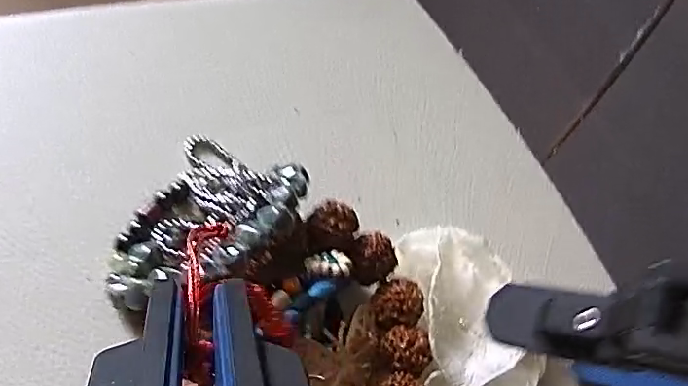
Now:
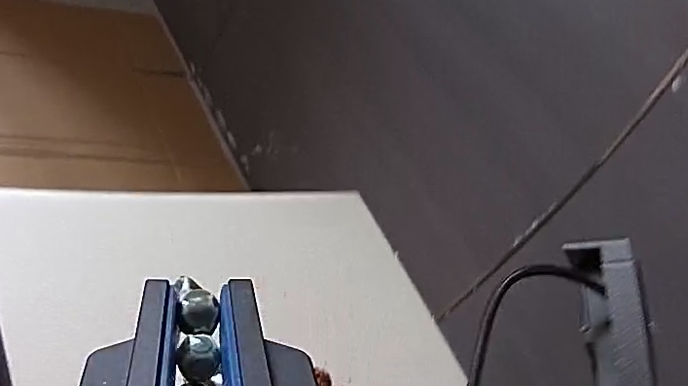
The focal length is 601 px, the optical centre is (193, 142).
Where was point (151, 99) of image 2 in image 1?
out of view
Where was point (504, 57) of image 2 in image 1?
out of view
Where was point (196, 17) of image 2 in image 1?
out of view
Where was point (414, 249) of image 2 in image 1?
[508, 79]
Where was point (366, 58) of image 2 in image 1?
out of view
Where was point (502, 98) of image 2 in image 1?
out of view
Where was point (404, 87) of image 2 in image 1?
out of view
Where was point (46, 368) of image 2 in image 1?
out of view
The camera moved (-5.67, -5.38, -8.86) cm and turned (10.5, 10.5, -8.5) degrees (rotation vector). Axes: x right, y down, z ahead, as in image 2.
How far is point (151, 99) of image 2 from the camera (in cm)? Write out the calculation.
In image 1: out of view, so can't triangulate
Estimated depth: about 119.7 cm
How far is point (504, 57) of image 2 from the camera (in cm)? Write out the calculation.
In image 1: out of view, so can't triangulate
Estimated depth: about 68.0 cm
